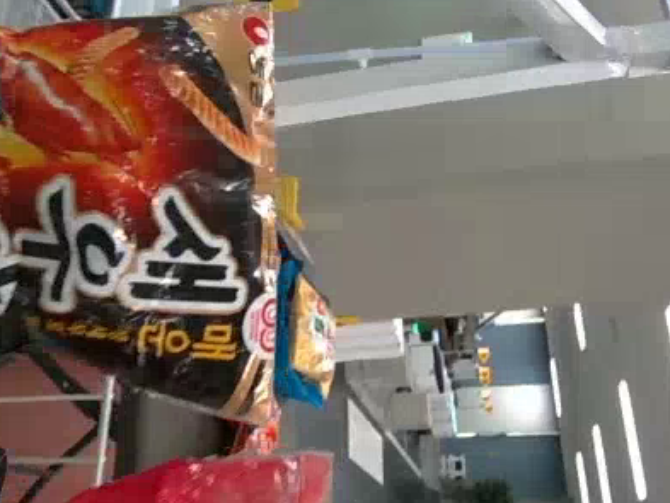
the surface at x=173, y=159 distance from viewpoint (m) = 0.24
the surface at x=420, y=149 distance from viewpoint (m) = 1.54
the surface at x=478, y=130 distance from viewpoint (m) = 1.52
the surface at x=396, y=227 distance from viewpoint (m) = 1.66
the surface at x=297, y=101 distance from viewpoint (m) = 0.32
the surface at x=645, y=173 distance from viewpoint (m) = 1.46
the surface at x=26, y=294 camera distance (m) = 0.22
